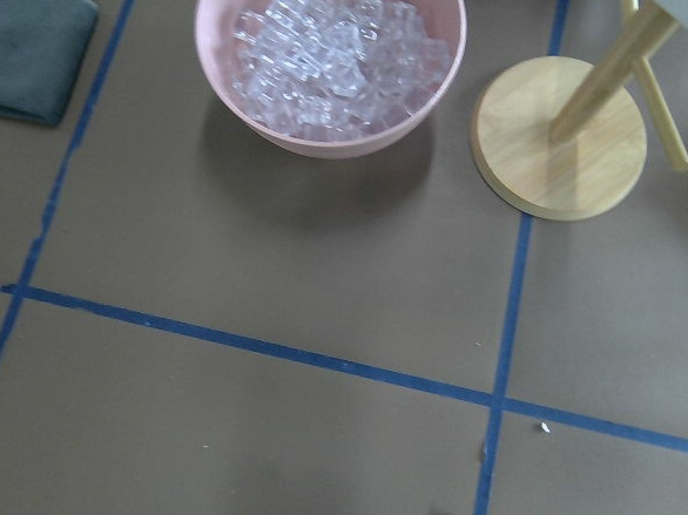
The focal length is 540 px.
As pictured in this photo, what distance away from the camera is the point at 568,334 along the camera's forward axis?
43.3 centimetres

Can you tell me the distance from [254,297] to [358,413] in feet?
0.411

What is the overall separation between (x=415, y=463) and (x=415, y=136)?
10.69 inches

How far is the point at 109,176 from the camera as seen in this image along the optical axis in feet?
1.560

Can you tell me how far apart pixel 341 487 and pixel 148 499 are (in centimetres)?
14.5

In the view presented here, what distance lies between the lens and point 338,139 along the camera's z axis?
0.422m

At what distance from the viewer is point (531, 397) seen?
1.386 ft

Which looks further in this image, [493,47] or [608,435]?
[493,47]

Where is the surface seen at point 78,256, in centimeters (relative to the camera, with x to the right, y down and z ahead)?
(-22.3, -0.1, 45.9)

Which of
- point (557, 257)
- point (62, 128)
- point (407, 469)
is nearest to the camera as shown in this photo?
point (407, 469)

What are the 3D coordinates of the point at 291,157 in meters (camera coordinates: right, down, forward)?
(-0.046, -0.087, 0.475)

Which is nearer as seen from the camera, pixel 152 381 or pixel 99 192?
pixel 152 381

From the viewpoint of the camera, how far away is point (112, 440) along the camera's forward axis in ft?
1.391

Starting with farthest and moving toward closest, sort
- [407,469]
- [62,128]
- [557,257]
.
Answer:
[62,128]
[557,257]
[407,469]

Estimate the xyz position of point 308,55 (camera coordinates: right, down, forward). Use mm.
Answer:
(-29, -163, 436)

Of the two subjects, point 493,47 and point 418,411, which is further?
point 493,47

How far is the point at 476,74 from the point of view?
0.489 metres

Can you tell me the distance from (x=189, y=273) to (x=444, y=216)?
0.717 feet

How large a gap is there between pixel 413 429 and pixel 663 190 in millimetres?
294

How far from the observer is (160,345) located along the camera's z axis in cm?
44.0

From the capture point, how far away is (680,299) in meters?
0.437

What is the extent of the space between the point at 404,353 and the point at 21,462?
307 mm

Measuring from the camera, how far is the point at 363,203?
1.520 feet
